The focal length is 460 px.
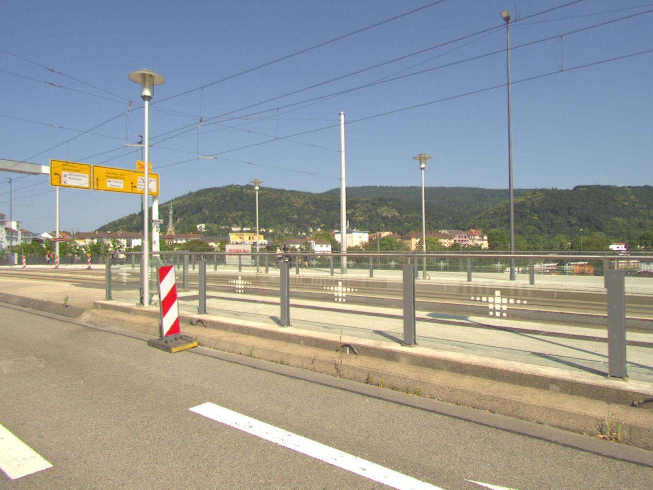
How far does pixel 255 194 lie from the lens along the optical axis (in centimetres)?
2256

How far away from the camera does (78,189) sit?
35.8m

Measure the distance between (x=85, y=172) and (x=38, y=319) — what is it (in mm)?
30614

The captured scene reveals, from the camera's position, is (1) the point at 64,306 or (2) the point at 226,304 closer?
(2) the point at 226,304

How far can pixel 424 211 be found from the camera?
55.4ft

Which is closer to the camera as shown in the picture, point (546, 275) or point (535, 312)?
point (535, 312)

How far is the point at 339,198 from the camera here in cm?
2797

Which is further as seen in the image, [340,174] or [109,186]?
[109,186]

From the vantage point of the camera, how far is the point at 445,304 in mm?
10220

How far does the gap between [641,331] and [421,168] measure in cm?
1077

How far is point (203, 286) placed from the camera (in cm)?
773

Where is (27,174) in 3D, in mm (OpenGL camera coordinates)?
(-22002, 5052, -33208)

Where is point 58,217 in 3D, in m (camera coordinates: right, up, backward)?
(-32.44, 3.22, -54.66)

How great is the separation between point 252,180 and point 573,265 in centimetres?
1440

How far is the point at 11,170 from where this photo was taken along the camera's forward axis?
32.2 metres

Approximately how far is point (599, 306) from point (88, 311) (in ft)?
35.3

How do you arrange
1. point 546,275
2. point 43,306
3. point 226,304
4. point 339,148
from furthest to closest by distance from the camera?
point 339,148 → point 546,275 → point 43,306 → point 226,304

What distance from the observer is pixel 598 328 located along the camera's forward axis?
7.24m

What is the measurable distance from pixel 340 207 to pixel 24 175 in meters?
24.0

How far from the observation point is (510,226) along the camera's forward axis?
21.8m

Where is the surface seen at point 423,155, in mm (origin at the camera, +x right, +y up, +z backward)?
(3483, 3140, -16584)

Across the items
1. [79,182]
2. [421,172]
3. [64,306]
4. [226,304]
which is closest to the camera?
[226,304]

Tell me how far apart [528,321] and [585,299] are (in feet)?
14.1
